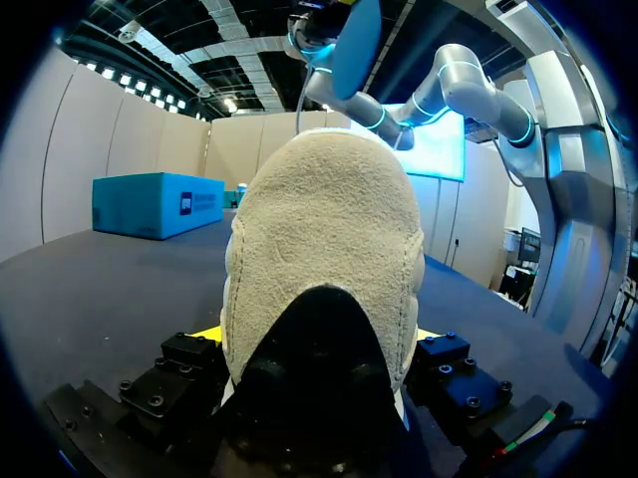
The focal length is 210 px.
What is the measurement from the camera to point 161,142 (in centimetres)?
173.1

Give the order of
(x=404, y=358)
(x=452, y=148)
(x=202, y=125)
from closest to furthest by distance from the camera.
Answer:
(x=404, y=358), (x=452, y=148), (x=202, y=125)

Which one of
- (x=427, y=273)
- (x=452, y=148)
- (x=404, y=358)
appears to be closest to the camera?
(x=404, y=358)

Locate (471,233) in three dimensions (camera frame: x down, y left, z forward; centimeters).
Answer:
(-12.2, -180.9, 200.1)

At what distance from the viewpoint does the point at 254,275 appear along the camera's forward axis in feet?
0.248

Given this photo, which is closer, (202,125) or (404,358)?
(404,358)

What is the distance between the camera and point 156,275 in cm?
20.6

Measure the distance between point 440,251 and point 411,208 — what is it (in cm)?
246.0

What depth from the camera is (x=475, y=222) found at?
6.457ft

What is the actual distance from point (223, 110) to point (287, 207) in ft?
23.589

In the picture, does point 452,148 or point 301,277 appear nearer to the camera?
point 301,277

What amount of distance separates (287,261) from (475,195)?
268.3cm

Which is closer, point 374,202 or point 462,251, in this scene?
point 374,202

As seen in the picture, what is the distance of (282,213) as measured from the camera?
0.257 ft

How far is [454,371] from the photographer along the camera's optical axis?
0.060 m

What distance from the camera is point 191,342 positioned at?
0.075 metres

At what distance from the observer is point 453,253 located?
209.0 cm

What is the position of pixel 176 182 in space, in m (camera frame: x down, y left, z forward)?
(-0.135, 0.310, 0.377)

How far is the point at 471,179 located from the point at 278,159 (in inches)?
105.27

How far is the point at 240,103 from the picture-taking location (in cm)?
509.5

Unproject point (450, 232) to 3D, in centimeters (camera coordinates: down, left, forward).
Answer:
(-13.0, -151.8, 206.8)

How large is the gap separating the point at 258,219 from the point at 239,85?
6.447m

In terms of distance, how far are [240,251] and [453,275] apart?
1.409ft
